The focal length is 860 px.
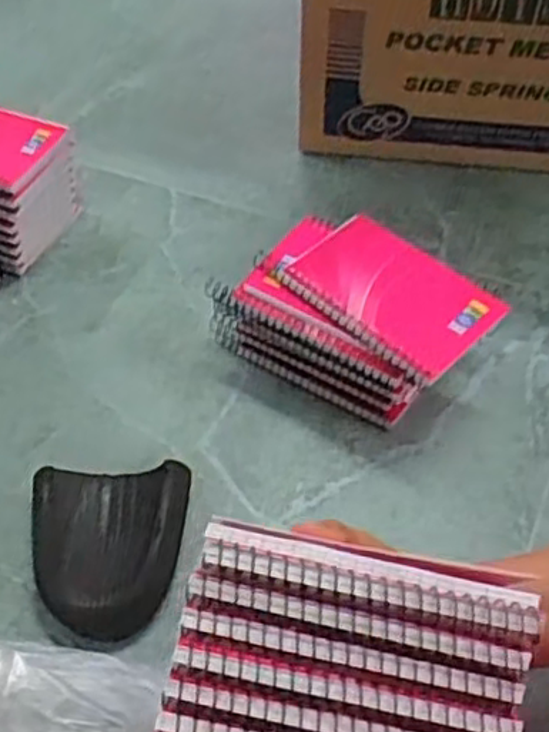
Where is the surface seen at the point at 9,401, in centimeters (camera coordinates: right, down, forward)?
(-19.5, 2.6, 62.8)

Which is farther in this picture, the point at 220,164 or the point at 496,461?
the point at 220,164

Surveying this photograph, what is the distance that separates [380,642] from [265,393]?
32.2cm

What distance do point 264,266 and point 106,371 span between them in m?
0.15

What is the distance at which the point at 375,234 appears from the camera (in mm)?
603

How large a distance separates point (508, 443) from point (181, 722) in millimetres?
359

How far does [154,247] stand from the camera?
2.415 feet

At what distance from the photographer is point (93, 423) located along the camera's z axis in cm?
61.4

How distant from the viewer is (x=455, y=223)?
765 mm

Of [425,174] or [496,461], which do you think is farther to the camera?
[425,174]

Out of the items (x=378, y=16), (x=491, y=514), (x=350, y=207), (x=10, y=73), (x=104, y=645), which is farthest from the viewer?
(x=10, y=73)

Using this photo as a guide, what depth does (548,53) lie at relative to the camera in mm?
709

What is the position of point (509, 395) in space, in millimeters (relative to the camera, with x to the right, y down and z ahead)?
(172, 22, 636)

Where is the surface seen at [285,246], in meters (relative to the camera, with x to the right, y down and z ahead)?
(0.008, -0.085, 0.613)

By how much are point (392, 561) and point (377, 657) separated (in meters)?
0.04

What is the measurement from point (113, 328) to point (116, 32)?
1.464ft

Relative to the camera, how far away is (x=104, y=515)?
0.54 m

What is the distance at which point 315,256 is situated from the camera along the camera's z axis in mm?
585

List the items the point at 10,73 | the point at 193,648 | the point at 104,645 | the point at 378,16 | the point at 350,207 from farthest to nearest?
the point at 10,73 → the point at 350,207 → the point at 378,16 → the point at 104,645 → the point at 193,648

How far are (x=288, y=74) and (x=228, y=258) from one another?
0.998ft

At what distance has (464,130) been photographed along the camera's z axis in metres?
0.78

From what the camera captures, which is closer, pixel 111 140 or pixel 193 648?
pixel 193 648

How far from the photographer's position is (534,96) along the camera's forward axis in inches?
29.25
